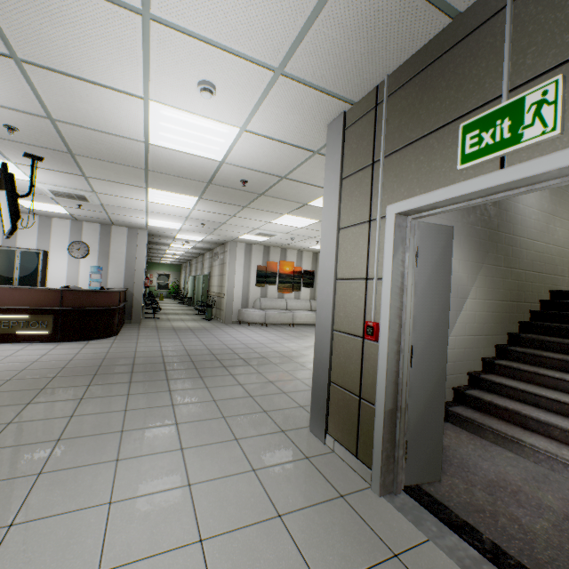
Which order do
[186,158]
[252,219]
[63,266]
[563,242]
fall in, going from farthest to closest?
[63,266] → [252,219] → [563,242] → [186,158]

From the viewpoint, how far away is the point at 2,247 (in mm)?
7973

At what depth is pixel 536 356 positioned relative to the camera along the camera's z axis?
12.1ft

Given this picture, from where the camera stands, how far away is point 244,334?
29.3 feet

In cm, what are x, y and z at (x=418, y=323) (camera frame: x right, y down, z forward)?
(106, 31, 225)

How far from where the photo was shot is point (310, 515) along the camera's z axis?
1879mm

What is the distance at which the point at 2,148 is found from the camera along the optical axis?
4.19 m

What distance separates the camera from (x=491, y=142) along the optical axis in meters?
1.56

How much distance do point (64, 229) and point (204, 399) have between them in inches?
340

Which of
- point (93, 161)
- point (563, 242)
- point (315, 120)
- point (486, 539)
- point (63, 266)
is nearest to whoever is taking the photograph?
point (486, 539)

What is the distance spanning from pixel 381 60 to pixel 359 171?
0.80m

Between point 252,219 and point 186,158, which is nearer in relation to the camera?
point 186,158

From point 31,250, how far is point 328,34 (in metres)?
9.90

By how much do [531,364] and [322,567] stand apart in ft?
12.4

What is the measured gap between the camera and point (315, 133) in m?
3.28

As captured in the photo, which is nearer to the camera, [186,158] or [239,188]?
[186,158]

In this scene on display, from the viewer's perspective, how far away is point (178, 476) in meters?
2.17

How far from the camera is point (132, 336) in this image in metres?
7.53

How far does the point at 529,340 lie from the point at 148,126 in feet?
18.8

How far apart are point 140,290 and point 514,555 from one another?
10542 millimetres

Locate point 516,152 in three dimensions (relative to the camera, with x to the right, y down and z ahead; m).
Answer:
(1.20, -0.69, 1.48)

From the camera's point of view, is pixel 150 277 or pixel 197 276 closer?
pixel 197 276

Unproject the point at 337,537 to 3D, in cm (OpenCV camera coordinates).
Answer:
(32, 153, 172)
